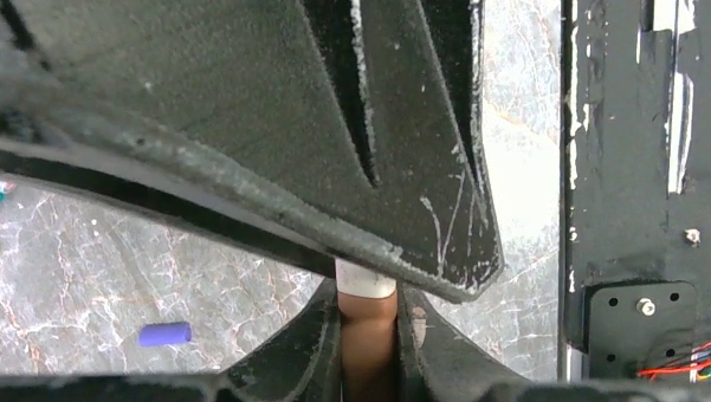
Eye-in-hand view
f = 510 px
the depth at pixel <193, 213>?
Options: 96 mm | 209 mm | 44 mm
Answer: 96 mm
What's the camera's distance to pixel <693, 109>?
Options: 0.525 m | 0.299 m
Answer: 0.299 m
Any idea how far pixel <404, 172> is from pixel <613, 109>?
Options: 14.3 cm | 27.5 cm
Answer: 27.5 cm
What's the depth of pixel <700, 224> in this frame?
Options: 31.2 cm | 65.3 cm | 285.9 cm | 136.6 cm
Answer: 31.2 cm
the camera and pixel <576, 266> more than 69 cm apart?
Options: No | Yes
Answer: No
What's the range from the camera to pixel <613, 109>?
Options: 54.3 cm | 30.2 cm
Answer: 30.2 cm
